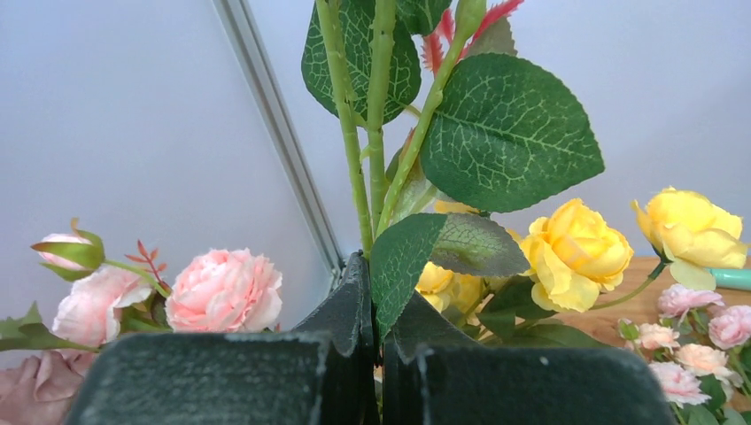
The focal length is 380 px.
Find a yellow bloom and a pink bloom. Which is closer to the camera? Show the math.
Yellow bloom: at (577, 251), depth ≈ 20.9 cm
Pink bloom: at (225, 300), depth ≈ 24.2 cm
Comparison: 20.9 < 24.2
Closer: yellow bloom
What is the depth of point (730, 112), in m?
0.49
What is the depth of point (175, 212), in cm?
40.7
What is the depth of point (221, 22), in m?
0.48
